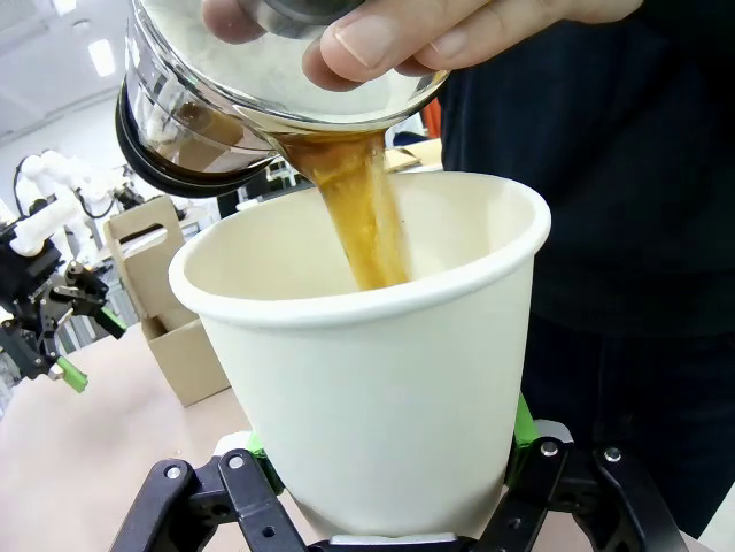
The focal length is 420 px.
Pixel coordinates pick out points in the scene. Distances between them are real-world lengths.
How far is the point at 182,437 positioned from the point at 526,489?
39.2 centimetres

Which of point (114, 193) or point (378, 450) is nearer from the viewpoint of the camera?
point (378, 450)

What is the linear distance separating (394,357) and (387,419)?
14 mm

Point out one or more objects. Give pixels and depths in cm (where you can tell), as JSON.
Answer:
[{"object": "upright white cup", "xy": [379, 381], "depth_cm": 6.7}, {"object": "dark drink", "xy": [365, 224]}, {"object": "glass pitcher", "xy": [190, 109]}]

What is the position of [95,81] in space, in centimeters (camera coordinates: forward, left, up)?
(409.0, 349.2, 260.5)

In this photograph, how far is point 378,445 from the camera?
0.075m

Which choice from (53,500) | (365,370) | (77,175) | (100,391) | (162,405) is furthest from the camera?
(77,175)

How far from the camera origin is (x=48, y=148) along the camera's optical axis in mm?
4478

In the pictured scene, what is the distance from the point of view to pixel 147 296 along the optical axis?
18.49 inches

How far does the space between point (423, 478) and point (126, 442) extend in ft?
1.432

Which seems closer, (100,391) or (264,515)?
(264,515)

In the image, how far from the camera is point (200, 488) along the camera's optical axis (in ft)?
0.306

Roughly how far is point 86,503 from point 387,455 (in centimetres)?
40.3

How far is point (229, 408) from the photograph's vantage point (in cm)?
41.5

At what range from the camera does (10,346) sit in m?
0.291

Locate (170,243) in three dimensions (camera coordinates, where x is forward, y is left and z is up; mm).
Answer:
(466, 239, 50)

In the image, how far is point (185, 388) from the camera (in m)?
0.436

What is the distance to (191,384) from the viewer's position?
43.7 cm
